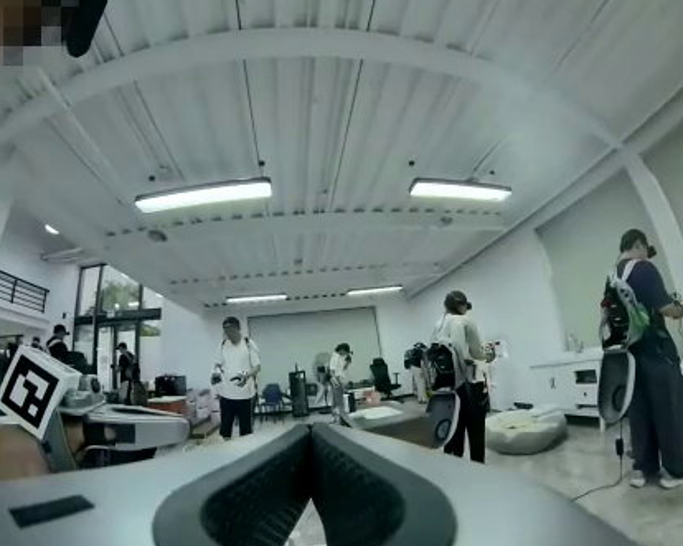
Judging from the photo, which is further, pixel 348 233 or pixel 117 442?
pixel 348 233

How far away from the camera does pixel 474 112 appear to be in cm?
185.0

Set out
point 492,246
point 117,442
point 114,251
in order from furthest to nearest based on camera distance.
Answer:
1. point 492,246
2. point 114,251
3. point 117,442

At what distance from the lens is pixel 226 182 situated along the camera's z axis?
181.3 cm

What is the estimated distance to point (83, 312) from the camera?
16.889 ft

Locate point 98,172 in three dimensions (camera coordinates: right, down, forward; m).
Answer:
(-2.088, -0.978, 1.550)

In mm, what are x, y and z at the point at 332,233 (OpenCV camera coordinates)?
(-124, -560, 3504)

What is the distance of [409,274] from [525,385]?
291.6cm

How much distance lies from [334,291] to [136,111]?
4.668 meters

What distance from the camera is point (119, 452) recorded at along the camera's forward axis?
0.150m

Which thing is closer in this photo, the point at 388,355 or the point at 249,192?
the point at 249,192

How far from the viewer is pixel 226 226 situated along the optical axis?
2.685m

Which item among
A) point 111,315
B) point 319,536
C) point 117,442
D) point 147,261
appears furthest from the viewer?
point 111,315

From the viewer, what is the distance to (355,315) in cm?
574.2

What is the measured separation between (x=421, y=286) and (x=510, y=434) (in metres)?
4.343

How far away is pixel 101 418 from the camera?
14.5 centimetres

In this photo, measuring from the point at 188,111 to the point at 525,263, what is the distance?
4.438 meters

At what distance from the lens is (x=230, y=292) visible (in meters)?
4.610

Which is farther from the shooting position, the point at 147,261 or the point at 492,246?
the point at 492,246

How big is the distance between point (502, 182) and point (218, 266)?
423.4 cm

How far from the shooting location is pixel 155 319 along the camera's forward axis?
5.466m

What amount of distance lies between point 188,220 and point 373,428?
2.805m

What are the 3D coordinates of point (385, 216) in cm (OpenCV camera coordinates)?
(54.3, -69.8, 308.7)
